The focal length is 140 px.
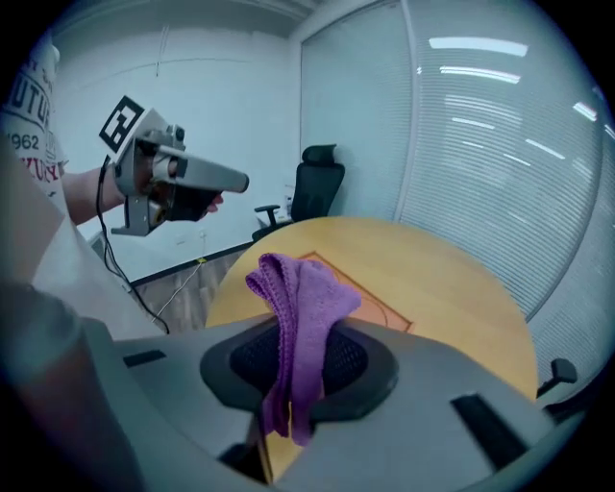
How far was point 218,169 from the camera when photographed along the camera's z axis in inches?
5.13

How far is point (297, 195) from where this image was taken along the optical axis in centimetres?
137.1

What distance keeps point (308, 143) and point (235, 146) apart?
75.8 cm

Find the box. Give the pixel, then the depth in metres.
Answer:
[370,299], 0.238 metres

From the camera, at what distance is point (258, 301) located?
1.008ft

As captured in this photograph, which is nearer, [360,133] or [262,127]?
[360,133]

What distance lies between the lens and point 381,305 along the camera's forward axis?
227 mm

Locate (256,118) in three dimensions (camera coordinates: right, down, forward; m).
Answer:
(-0.526, -1.311, 1.197)

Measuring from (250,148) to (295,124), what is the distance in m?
0.568

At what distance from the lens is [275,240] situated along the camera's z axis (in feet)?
1.781

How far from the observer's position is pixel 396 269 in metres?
0.405

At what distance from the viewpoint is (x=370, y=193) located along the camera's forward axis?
1008 mm

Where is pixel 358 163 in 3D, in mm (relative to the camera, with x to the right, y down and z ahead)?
(402, -612, 996)

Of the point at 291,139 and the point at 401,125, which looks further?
the point at 291,139

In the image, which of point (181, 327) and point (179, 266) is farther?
point (179, 266)

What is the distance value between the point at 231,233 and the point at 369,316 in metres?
1.823

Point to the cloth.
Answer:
[297, 317]

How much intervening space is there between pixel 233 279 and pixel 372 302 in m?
0.335

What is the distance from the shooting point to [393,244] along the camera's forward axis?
538 millimetres
